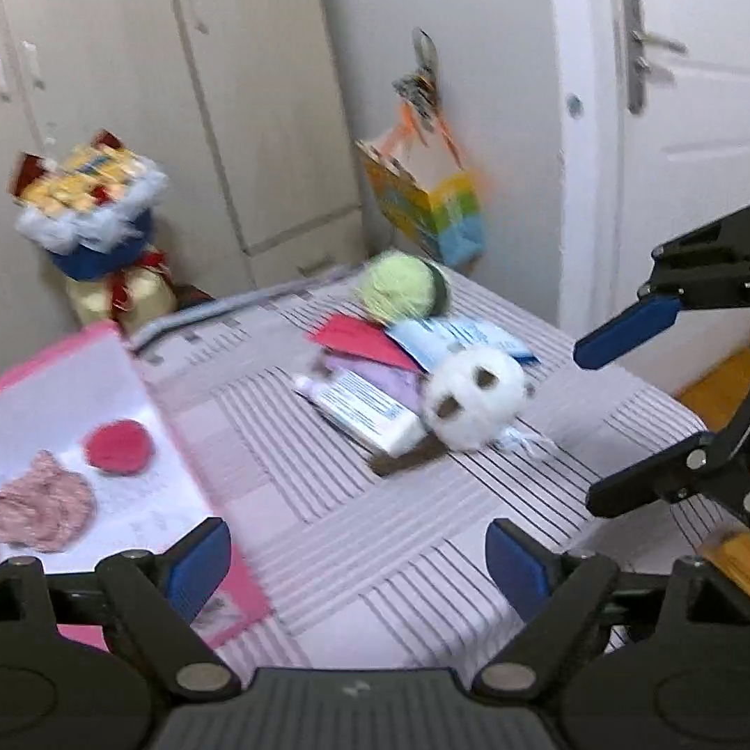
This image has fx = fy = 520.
The round white plush toy measures 83 mm across.
The camera is separated from the pink box by 454 mm.
The distance from the camera to the red envelope is 486 mm.
